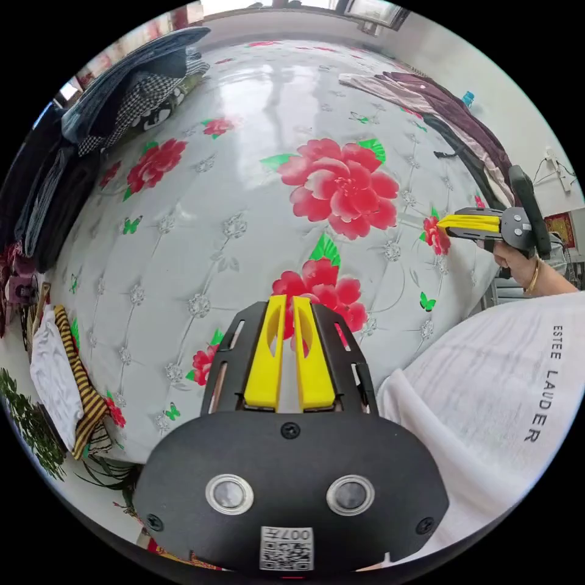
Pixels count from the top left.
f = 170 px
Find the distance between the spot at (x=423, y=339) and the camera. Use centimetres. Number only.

24

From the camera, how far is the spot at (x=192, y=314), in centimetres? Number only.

22

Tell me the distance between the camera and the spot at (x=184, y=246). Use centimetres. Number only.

22

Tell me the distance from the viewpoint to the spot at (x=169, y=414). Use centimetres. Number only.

21

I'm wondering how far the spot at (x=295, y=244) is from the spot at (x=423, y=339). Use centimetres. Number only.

26

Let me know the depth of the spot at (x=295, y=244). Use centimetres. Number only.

23

